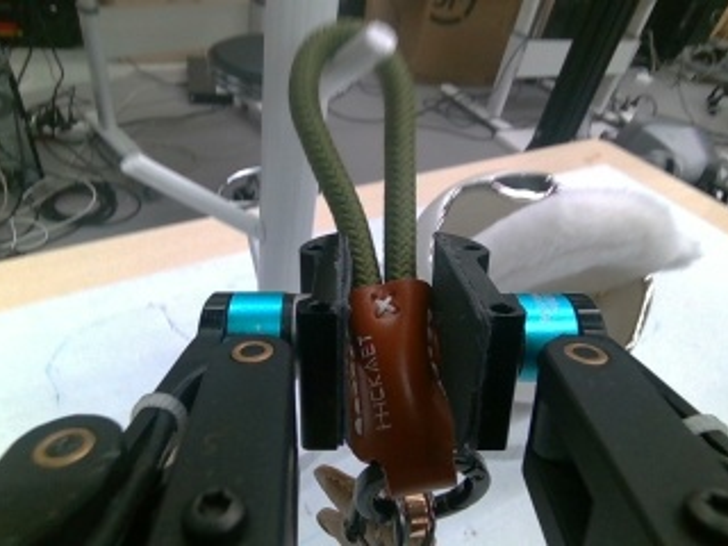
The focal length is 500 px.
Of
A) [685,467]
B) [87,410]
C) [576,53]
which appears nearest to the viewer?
[685,467]

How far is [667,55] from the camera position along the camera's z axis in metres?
3.50

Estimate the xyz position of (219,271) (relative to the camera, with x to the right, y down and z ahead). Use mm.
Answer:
(-106, -1, 358)

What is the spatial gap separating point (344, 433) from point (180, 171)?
5.553 ft

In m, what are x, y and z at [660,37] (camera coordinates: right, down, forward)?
(2.000, -1.590, 3.382)

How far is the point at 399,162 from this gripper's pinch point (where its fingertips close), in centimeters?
4.0

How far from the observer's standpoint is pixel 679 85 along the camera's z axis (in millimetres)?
3277

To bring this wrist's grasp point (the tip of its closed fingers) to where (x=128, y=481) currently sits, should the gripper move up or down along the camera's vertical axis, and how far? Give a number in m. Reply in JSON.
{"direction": "down", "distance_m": 0.017}

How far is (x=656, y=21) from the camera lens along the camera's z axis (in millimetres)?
3308

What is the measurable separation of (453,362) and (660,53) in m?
4.22

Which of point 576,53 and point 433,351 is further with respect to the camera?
point 576,53

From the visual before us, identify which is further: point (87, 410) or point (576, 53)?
point (576, 53)

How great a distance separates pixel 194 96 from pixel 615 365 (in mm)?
2257

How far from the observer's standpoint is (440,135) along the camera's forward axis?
2207 millimetres

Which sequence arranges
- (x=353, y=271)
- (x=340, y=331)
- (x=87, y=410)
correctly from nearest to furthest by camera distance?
(x=340, y=331)
(x=353, y=271)
(x=87, y=410)

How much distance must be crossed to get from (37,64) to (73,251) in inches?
88.80

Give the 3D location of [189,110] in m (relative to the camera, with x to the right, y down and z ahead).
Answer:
(-0.711, -0.664, 1.984)

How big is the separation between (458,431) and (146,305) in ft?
0.93

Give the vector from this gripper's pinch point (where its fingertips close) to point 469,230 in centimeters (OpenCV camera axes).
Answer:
(5.3, -3.1, 16.2)

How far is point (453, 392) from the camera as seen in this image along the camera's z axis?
0.09 m

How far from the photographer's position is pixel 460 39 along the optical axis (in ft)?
8.13

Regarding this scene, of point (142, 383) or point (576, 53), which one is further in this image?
point (576, 53)

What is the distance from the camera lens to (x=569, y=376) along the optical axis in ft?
0.23

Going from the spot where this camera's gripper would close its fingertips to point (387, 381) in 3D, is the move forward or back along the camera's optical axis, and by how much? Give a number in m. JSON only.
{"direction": "back", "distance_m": 0.022}

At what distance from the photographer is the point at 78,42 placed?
2.25 m

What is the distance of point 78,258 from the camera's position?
346 millimetres
